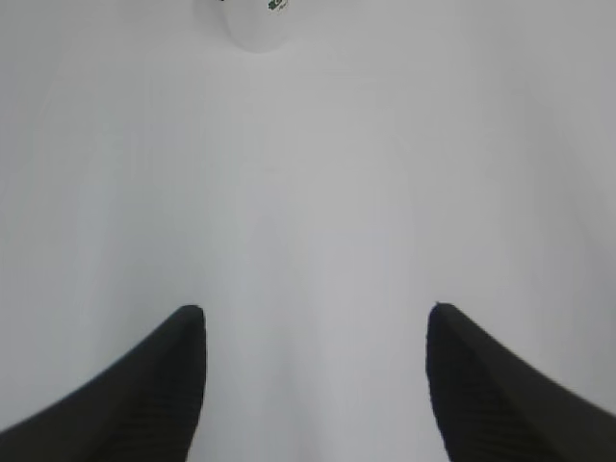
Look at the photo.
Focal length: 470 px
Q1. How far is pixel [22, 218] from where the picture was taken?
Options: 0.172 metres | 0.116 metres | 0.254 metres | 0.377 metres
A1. 0.377 metres

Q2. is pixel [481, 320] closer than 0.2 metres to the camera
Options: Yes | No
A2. No

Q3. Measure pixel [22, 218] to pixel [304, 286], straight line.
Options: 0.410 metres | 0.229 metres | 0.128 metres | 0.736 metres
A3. 0.229 metres

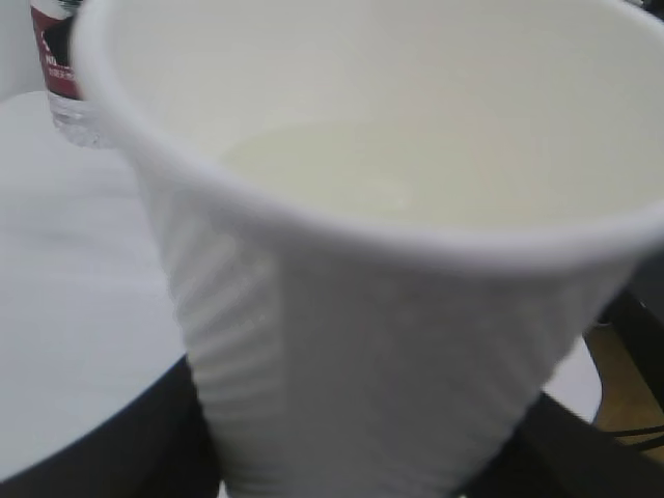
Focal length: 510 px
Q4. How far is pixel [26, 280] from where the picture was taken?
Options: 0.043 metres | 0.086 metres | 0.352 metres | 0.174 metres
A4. 0.352 metres

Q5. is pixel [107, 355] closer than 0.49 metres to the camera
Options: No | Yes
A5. Yes

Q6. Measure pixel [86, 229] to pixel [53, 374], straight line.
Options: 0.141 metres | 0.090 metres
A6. 0.141 metres

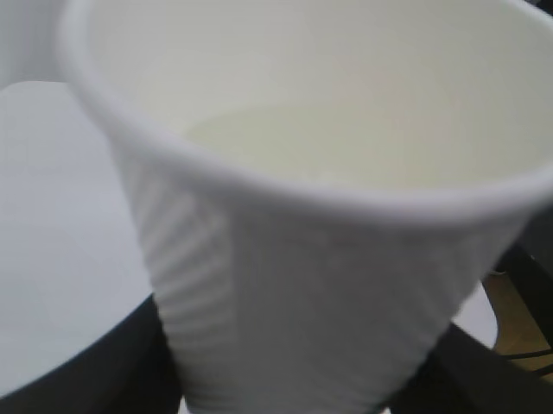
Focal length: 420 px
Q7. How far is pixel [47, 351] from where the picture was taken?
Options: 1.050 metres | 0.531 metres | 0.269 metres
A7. 0.269 metres

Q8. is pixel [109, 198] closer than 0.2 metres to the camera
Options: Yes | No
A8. No

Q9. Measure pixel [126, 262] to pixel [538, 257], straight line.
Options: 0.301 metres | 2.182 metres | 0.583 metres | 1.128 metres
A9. 0.301 metres

